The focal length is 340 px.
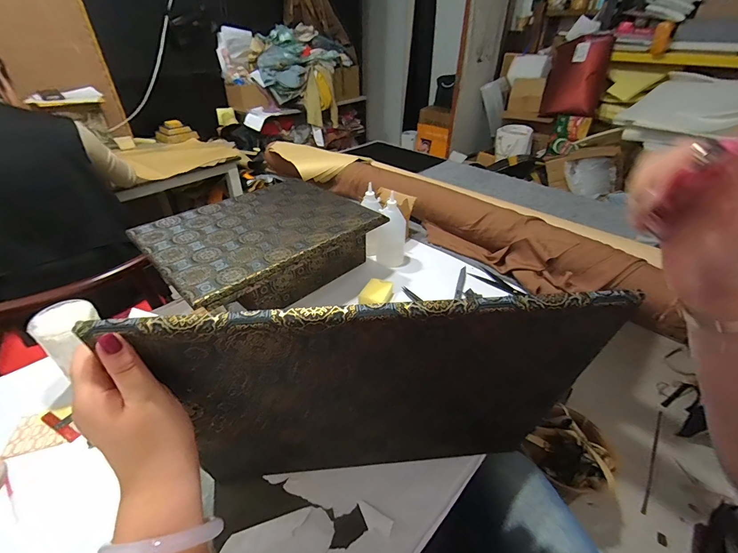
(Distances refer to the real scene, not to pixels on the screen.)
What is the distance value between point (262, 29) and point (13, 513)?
7.873ft

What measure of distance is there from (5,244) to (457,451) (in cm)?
131.0

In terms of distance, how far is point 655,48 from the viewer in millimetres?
1566

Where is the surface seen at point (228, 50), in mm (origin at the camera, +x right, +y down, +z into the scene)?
(-805, -1296, 1975)

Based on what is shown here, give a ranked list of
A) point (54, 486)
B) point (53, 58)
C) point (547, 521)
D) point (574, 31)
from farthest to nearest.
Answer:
point (574, 31), point (53, 58), point (547, 521), point (54, 486)

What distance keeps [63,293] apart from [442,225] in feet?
3.443

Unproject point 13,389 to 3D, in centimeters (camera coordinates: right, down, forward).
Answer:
(-62.7, 20.0, 60.6)

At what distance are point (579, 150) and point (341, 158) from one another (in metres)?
1.556

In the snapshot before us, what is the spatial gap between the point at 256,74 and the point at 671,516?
2.688m

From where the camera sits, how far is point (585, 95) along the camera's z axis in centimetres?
203.9

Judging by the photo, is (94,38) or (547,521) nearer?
(547,521)

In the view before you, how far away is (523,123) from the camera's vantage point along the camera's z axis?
231.9 centimetres

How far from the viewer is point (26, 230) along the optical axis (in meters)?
1.007

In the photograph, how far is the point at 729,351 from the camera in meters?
0.264

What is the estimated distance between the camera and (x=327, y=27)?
7.210 feet

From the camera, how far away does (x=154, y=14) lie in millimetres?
1677

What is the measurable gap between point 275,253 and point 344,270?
276 millimetres

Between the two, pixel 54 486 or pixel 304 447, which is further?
pixel 54 486

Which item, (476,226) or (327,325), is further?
(476,226)

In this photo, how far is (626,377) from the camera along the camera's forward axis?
4.619ft

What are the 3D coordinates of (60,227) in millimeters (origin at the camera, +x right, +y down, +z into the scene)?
(-948, -150, 1057)

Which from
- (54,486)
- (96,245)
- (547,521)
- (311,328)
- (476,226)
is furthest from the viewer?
(96,245)

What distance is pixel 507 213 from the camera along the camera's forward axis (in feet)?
3.062
